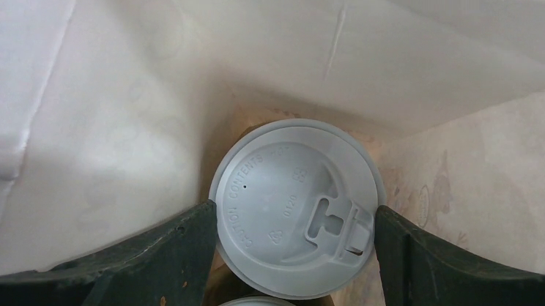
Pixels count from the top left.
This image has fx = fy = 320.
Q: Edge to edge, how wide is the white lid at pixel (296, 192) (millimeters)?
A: ~76 mm
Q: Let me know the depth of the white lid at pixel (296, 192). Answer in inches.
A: ~5.7 in
